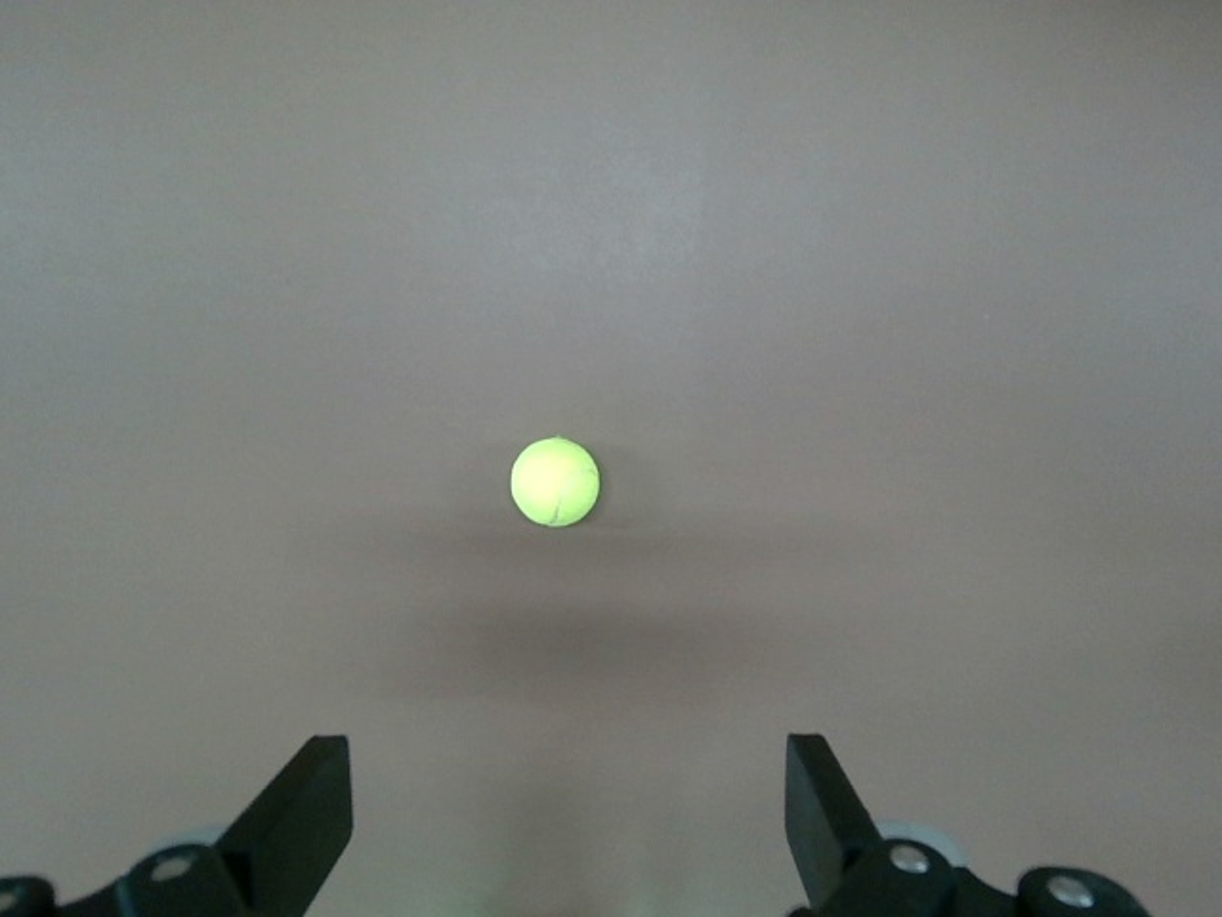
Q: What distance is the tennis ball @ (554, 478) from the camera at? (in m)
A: That's 0.530 meters.
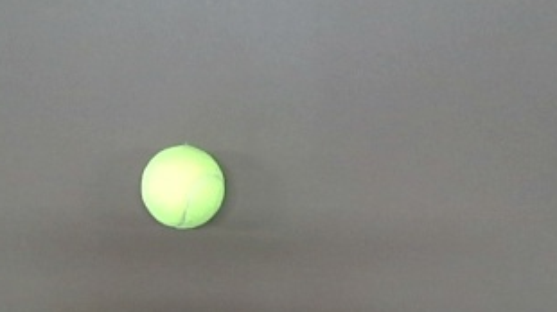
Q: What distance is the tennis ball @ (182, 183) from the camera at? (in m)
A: That's 0.530 meters.
